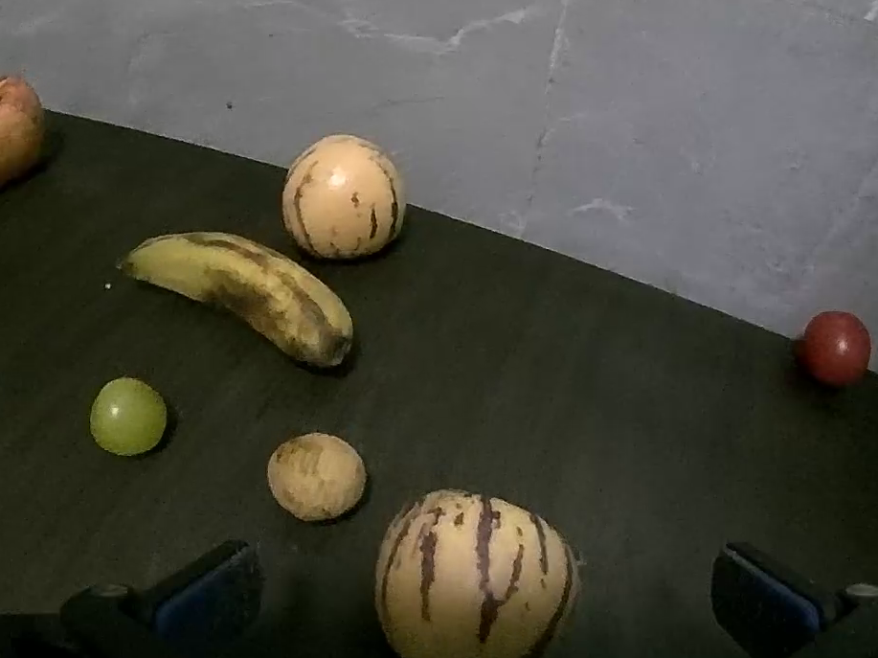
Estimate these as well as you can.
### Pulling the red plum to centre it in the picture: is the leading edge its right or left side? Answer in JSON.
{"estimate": "left"}

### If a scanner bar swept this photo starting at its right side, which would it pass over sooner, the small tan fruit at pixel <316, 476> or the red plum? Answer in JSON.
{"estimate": "the red plum"}

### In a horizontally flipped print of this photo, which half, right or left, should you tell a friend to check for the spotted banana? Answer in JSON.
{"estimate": "right"}

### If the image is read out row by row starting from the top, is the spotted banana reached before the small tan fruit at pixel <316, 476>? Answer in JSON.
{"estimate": "yes"}

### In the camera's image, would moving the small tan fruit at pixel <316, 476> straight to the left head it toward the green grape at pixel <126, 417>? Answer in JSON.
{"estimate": "yes"}

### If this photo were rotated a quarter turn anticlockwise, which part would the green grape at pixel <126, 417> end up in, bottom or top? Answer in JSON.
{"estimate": "bottom"}

